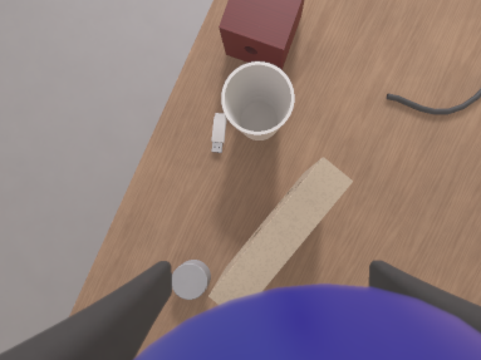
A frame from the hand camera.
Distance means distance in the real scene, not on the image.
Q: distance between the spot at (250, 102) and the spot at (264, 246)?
Approximately 0.19 m
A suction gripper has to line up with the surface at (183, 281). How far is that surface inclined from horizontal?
Approximately 0°
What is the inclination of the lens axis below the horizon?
Approximately 84°
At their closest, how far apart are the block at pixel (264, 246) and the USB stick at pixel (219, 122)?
Approximately 0.09 m
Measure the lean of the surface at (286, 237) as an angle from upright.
Approximately 90°
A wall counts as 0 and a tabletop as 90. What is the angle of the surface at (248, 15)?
Approximately 90°
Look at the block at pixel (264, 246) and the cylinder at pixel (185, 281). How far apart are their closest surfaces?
Approximately 0.02 m
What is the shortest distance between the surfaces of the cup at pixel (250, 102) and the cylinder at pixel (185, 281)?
Approximately 0.16 m
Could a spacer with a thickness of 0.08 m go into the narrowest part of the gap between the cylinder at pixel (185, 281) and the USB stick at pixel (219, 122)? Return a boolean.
True
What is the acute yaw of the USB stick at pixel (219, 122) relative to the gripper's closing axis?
Approximately 84°
